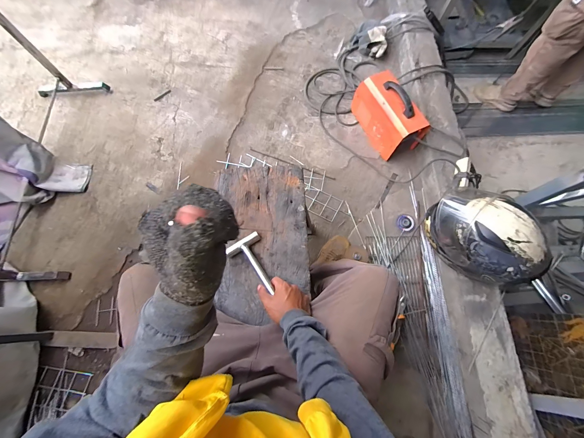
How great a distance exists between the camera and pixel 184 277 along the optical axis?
191 mm

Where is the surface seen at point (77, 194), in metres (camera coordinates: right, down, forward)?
(-0.949, -0.110, 1.161)

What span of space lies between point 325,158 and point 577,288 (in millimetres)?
1149

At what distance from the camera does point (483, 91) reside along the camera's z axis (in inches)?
65.64

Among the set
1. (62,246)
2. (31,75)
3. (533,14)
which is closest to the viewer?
(62,246)

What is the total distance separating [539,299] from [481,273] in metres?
0.576

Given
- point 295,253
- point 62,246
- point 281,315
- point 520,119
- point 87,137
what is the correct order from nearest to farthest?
1. point 281,315
2. point 295,253
3. point 62,246
4. point 87,137
5. point 520,119

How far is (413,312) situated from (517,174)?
1142 mm

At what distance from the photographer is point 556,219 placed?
1349 millimetres

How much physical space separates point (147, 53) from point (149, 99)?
345 millimetres

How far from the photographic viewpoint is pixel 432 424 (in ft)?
2.842

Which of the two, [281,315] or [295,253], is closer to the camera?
[281,315]

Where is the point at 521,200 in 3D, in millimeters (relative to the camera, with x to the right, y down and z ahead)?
(923, -73, 1054)

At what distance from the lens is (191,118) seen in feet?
4.321

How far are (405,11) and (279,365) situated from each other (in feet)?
5.687

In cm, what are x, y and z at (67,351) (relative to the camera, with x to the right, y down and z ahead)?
(-78.6, 46.4, 91.8)

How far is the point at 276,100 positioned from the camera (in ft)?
4.413

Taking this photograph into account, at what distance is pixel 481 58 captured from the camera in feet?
5.824

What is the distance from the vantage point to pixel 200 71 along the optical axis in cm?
141.8

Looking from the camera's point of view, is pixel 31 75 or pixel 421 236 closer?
pixel 421 236

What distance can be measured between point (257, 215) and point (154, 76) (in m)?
1.233

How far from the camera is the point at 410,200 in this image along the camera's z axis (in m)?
1.137

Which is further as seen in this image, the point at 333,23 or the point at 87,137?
the point at 333,23
